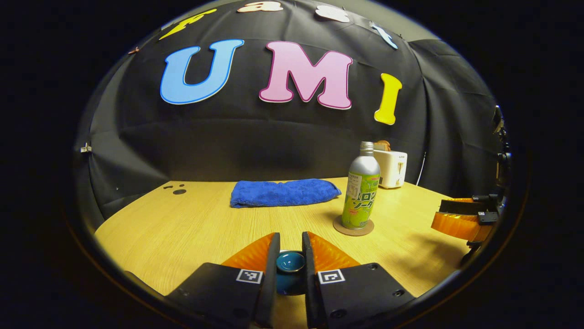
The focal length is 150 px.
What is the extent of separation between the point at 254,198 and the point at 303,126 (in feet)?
1.109

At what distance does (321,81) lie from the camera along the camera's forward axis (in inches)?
18.03

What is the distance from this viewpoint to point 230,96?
0.416 metres

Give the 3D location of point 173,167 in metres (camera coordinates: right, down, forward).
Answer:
(-0.493, -0.003, 0.467)

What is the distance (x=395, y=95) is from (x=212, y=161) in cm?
96.0

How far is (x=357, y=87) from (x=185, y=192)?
0.843m

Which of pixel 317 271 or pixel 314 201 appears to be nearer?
pixel 317 271

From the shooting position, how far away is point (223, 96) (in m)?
0.409

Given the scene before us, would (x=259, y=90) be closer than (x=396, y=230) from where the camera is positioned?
No

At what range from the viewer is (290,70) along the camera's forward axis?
0.417 metres

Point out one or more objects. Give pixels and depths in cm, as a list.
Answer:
- white toaster (392, 168): 48.8 cm
- blue towel (282, 192): 42.7 cm
- blue teacup lid (290, 263): 9.3 cm
- round coaster (353, 232): 25.3 cm

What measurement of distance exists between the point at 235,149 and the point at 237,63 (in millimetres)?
372

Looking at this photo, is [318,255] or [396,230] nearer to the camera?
[318,255]

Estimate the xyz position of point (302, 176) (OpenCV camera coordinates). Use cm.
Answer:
(4.6, 3.8, 60.6)

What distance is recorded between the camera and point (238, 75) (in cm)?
39.0

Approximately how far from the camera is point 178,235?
20.0 centimetres

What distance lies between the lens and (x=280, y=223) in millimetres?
303

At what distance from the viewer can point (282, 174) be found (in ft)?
1.915
